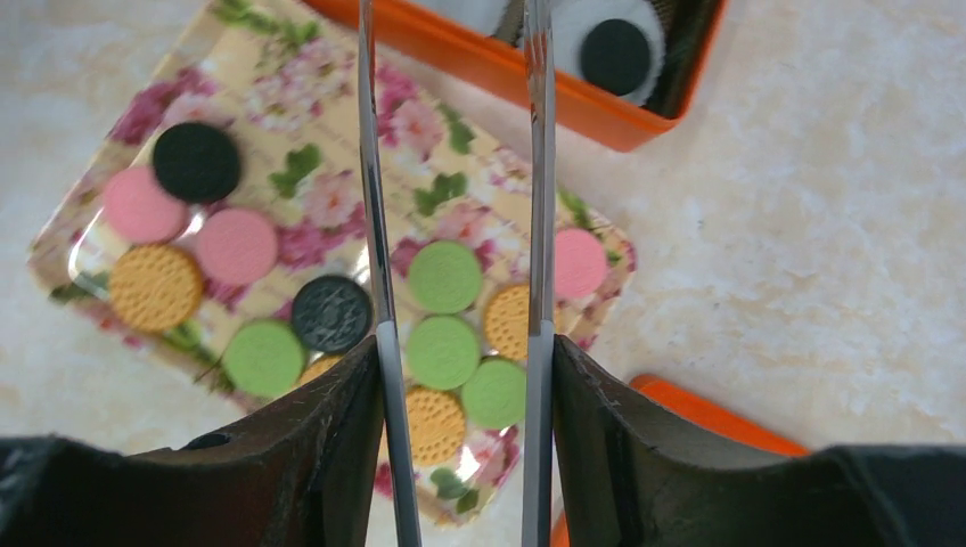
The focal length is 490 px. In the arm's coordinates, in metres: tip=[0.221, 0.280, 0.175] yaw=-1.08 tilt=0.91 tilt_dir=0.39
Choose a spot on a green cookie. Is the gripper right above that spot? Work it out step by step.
Green cookie: pixel (444, 342)
Where the gripper would land: (444, 318)
Offset right in the picture ≈ 0.001 m
Offset up in the picture ≈ -0.014 m
Picture right, in the arm's axes = (cos(yaw), sin(yaw)) = (cos(-1.08), sin(-1.08)) = (0.471, -0.882)
Picture up, in the arm's axes = (-sin(yaw), cos(yaw)) = (0.882, 0.471)
Move = offset right · picture right + offset up · picture up = 0.001 · (0.471, -0.882) + (-0.014) · (0.882, 0.471) = (-0.012, -0.007) m
New position = tip + move = (0.221, 0.280) + (-0.012, -0.007) = (0.209, 0.273) m
Length of the move = √((-0.012)² + (-0.007)²) = 0.014 m
Lined up (within 0.02 m)? 0.014 < 0.02, so yes
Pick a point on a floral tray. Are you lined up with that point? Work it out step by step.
Floral tray: pixel (256, 73)
Where the gripper would land: (444, 318)
Offset right in the picture ≈ -0.111 m
Offset up in the picture ≈ 0.146 m
Picture right, in the arm's axes = (cos(yaw), sin(yaw)) = (cos(-1.08), sin(-1.08)) = (0.471, -0.882)
Picture up, in the arm's axes = (-sin(yaw), cos(yaw)) = (0.882, 0.471)
Move = offset right · picture right + offset up · picture up = -0.111 · (0.471, -0.882) + 0.146 · (0.882, 0.471) = (0.076, 0.167) m
New position = tip + move = (0.221, 0.280) + (0.076, 0.167) = (0.297, 0.447) m
Length of the move = √(0.076² + 0.167²) = 0.183 m
Lined up (within 0.02 m)? 0.183 ≥ 0.02, so no
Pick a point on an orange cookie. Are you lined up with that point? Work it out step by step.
Orange cookie: pixel (155, 285)
Where the gripper would land: (444, 318)
Offset right in the picture ≈ -0.163 m
Offset up in the picture ≈ 0.020 m
Picture right, in the arm's axes = (cos(yaw), sin(yaw)) = (cos(-1.08), sin(-1.08)) = (0.471, -0.882)
Picture up, in the arm's axes = (-sin(yaw), cos(yaw)) = (0.882, 0.471)
Move = offset right · picture right + offset up · picture up = -0.163 · (0.471, -0.882) + 0.020 · (0.882, 0.471) = (-0.059, 0.153) m
New position = tip + move = (0.221, 0.280) + (-0.059, 0.153) = (0.162, 0.433) m
Length of the move = √((-0.059)² + 0.153²) = 0.164 m
Lined up (within 0.02 m)? 0.164 ≥ 0.02, so no
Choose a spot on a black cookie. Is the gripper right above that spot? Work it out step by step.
Black cookie: pixel (196, 160)
Where the gripper would land: (444, 318)
Offset right in the picture ≈ -0.139 m
Offset up in the picture ≈ 0.089 m
Picture right, in the arm's axes = (cos(yaw), sin(yaw)) = (cos(-1.08), sin(-1.08)) = (0.471, -0.882)
Picture up, in the arm's axes = (-sin(yaw), cos(yaw)) = (0.882, 0.471)
Move = offset right · picture right + offset up · picture up = -0.139 · (0.471, -0.882) + 0.089 · (0.882, 0.471) = (0.013, 0.165) m
New position = tip + move = (0.221, 0.280) + (0.013, 0.165) = (0.234, 0.445) m
Length of the move = √(0.013² + 0.165²) = 0.166 m
Lined up (within 0.02 m)? 0.166 ≥ 0.02, so no
